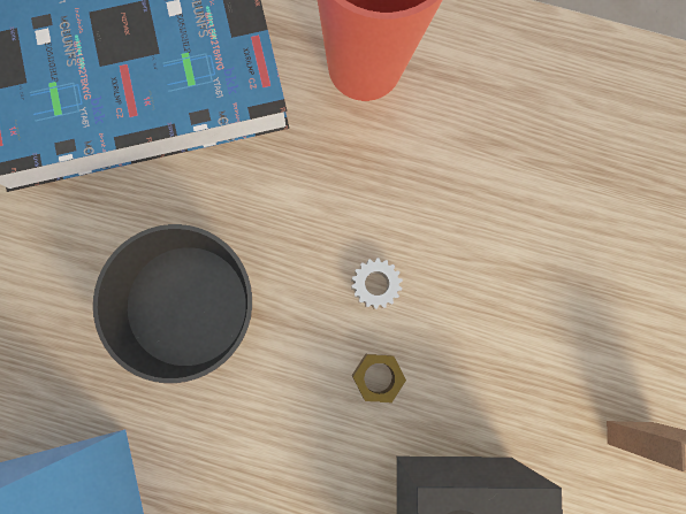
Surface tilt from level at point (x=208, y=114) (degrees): 0
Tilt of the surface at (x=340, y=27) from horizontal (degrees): 84
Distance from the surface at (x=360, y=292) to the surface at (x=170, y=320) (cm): 11.1
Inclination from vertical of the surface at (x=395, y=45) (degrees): 6
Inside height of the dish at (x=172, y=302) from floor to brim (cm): 3.1
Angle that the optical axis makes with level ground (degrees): 81
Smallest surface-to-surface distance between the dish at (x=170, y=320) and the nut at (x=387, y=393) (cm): 6.4
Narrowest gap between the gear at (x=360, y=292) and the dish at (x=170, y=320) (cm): 5.7
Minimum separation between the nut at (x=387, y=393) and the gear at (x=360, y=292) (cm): 2.6
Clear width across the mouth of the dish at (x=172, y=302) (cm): 7.8
